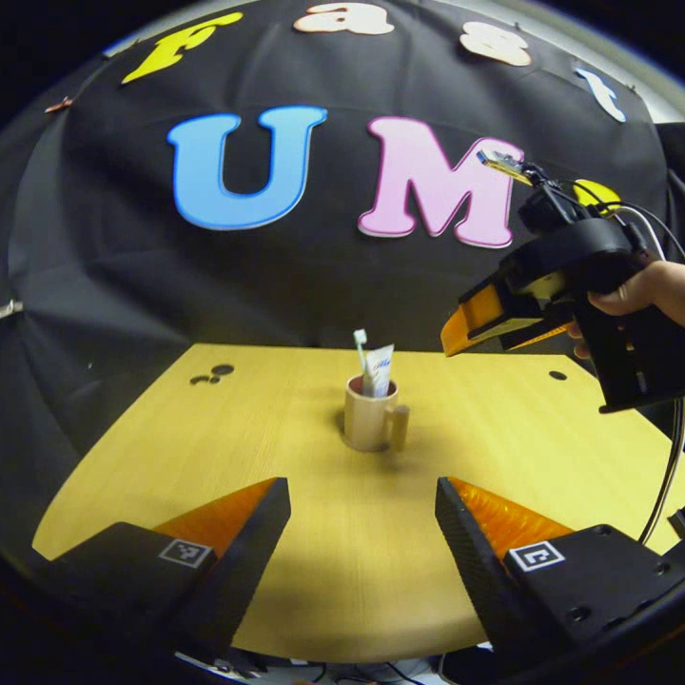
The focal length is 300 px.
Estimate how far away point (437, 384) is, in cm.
64.0
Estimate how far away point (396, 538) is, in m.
0.29
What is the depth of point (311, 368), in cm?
66.3
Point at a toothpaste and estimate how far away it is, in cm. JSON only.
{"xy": [378, 374], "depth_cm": 41.0}
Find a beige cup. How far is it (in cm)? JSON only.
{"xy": [373, 421], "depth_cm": 42.2}
